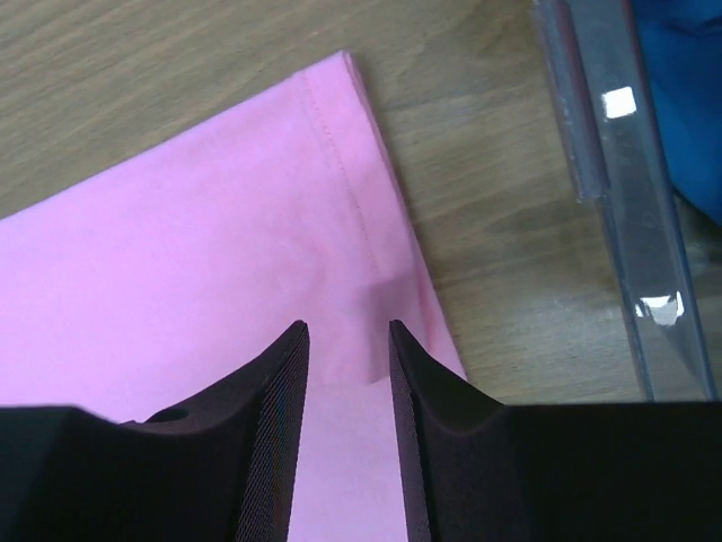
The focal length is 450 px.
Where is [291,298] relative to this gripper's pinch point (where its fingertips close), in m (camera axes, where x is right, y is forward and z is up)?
(-0.027, 0.050, 0.008)

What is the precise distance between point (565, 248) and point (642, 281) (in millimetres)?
86

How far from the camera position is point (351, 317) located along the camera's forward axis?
19.6 centimetres

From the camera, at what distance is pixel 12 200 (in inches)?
8.73

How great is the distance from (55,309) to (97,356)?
32 millimetres

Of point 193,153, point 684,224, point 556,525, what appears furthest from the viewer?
point 193,153

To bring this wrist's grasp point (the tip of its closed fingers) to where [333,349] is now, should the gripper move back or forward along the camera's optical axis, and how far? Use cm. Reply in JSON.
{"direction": "forward", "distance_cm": 5.2}

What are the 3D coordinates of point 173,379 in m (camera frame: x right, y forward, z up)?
(-0.095, 0.221, -0.053)

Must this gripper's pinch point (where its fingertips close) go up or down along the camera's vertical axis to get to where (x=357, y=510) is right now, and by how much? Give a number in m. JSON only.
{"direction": "down", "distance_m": 0.096}

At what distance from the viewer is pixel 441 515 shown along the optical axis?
6.5cm

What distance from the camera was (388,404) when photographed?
201 mm

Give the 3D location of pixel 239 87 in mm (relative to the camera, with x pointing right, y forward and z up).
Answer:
(-52, 187, 79)

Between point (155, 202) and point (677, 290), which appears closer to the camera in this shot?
point (677, 290)

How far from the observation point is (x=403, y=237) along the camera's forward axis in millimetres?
185

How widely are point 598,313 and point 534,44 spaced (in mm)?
105

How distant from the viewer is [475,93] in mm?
169

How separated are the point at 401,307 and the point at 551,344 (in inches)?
2.49

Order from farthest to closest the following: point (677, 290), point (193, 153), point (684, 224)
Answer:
point (193, 153) → point (684, 224) → point (677, 290)

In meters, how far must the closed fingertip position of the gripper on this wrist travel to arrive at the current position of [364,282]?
0.046

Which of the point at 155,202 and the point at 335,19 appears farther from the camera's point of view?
the point at 155,202

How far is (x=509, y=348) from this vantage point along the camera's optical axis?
185 millimetres

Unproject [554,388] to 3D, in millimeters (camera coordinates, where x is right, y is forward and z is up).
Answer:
(80, 185, -48)

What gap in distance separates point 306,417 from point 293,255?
0.077 m

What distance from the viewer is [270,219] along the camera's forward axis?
19.4 cm

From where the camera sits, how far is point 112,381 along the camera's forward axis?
9.04 inches

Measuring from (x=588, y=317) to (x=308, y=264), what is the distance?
4.60 inches

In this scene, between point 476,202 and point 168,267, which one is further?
point 168,267
